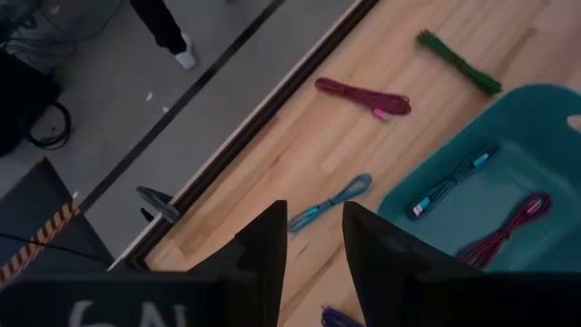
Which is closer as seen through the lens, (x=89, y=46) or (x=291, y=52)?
(x=291, y=52)

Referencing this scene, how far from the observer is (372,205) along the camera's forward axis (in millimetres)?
453

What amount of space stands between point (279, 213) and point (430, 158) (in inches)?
12.93

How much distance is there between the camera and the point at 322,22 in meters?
1.659

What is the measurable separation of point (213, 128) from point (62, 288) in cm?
163.9

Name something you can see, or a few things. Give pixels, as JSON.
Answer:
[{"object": "maroon cable", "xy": [506, 231]}, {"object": "teal cable", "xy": [451, 183]}]

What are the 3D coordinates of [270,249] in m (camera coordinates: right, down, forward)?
(-0.005, 0.019, 0.069)

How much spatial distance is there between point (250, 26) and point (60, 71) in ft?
4.841

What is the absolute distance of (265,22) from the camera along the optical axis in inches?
69.88

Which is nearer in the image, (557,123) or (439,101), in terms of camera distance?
(557,123)

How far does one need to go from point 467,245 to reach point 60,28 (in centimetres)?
302.8

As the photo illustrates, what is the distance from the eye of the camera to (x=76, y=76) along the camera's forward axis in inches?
80.67

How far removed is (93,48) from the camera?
210.6cm

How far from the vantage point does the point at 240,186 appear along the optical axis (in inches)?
20.41

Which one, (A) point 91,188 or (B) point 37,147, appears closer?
(A) point 91,188

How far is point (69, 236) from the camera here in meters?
1.618

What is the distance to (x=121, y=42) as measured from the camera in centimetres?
205.7

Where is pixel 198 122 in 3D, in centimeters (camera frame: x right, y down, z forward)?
(-52.9, -24.7, 164.9)
